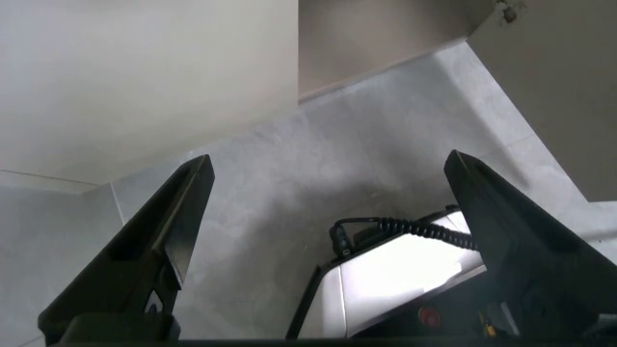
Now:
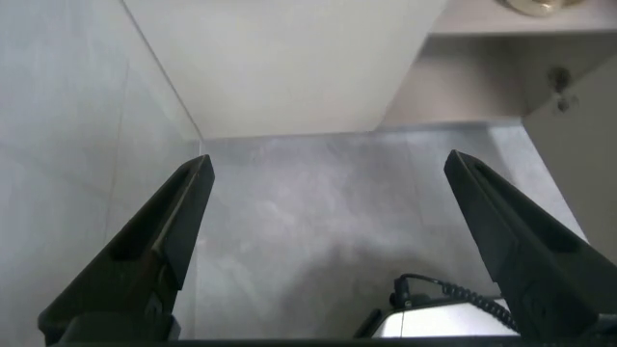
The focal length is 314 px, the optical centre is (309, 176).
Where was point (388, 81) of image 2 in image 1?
[278, 62]
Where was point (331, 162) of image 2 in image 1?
[263, 150]
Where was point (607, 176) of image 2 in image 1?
[572, 95]
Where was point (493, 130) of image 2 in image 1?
[438, 54]
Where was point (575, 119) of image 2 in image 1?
[526, 30]
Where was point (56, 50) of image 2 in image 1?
out of view
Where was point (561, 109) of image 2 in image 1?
[508, 20]
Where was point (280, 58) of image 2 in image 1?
[105, 94]
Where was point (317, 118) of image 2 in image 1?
[217, 122]
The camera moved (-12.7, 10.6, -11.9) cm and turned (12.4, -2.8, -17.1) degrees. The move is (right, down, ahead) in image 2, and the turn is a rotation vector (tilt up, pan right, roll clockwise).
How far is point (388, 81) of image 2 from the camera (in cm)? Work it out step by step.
In image 1: (278, 62)
Lens distortion: small
Without the rotation = (278, 62) rotated by (-12.4, 2.8, 17.1) degrees = (318, 132)
Parallax in x = 318 - 388 = -70 px
Pixels from centre = 318 - 309 = 9 px
Depth = (focal length × move right - pixels from centre × move ahead) / parallax = (314 × (-12.7) - 9 × (-11.9)) / (-70) = (-3987.8 - (-107.1)) / (-70) = -3880.7 / (-70) = 55.4 cm
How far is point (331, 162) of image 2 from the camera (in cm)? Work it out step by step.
In image 1: (263, 150)
Lens distortion: small
Without the rotation = (263, 150) rotated by (-12.4, 2.8, 17.1) degrees = (278, 207)
Parallax in x = 278 - 331 = -53 px
Pixels from centre = 278 - 309 = -31 px
Depth = (focal length × move right - pixels from centre × move ahead) / parallax = (314 × (-12.7) - (-31) × (-11.9)) / (-53) = (-3987.8 - 368.9) / (-53) = -4356.7 / (-53) = 82.2 cm
